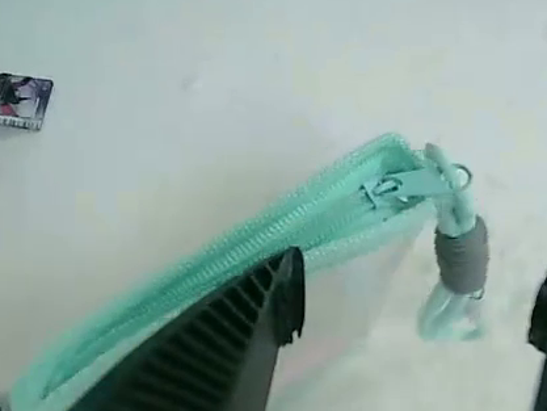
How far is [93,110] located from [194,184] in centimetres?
12.2

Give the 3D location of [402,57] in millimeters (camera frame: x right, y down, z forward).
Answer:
(94, -109, 422)

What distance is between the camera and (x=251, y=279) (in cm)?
12.3

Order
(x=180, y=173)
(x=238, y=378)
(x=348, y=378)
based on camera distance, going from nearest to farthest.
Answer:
(x=238, y=378)
(x=348, y=378)
(x=180, y=173)

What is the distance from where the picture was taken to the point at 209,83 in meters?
0.467

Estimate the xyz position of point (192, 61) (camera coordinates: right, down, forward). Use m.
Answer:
(-0.065, -0.116, 0.481)

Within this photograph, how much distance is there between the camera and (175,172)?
1.451ft

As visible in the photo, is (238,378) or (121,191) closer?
(238,378)

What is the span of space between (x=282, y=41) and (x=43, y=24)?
0.237 m

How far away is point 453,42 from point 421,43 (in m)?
0.023

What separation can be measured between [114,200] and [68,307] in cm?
8.0

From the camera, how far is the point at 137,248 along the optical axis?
427mm

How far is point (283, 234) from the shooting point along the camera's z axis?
6.53 inches

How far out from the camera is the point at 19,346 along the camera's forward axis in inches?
16.82

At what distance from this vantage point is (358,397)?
340 mm

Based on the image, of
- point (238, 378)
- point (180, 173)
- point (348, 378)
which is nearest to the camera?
point (238, 378)

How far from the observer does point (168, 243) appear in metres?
0.421

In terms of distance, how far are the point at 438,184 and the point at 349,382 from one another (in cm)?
21.0

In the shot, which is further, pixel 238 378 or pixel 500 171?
pixel 500 171

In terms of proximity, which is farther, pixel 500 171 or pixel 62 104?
pixel 62 104

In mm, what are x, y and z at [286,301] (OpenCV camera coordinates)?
(3, 21, 130)

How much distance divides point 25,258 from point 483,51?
1.187 feet

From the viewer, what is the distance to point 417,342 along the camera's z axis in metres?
0.340
